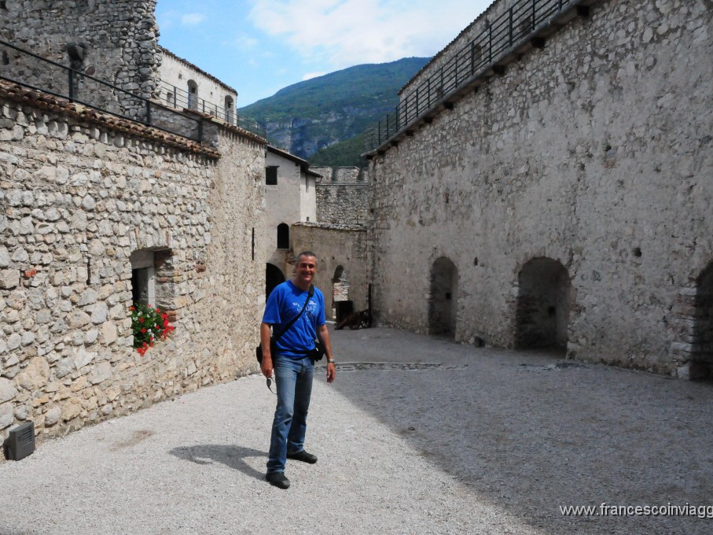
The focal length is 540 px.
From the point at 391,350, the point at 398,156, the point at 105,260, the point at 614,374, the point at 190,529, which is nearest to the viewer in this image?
the point at 190,529

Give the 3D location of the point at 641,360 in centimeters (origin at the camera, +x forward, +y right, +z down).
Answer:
(859, 454, 148)

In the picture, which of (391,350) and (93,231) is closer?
(93,231)

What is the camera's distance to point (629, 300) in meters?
8.85

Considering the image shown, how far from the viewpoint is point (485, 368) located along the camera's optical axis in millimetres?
9539

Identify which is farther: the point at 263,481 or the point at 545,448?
the point at 545,448

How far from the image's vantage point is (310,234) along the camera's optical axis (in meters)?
25.4

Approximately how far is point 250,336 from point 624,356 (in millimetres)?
6692

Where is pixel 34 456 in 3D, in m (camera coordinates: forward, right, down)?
(5.01, -3.02, 1.77)

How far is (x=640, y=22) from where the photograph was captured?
339 inches

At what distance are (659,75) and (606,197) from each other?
2038 millimetres

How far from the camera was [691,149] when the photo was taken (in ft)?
25.4

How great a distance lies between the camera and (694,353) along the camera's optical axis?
7.81 metres

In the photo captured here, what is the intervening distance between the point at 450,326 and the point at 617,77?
9393mm

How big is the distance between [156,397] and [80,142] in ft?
11.4

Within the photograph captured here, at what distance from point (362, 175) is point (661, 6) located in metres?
29.1

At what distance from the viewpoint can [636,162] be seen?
8695 millimetres

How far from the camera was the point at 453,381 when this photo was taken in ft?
27.6

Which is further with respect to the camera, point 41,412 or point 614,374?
point 614,374

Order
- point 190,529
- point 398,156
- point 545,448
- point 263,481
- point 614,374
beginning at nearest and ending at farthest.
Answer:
1. point 190,529
2. point 263,481
3. point 545,448
4. point 614,374
5. point 398,156

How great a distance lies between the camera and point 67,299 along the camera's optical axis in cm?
566

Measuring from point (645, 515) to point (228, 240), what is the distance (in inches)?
294

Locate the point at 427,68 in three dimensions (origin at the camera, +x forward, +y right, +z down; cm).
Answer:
(2163, 284, -799)
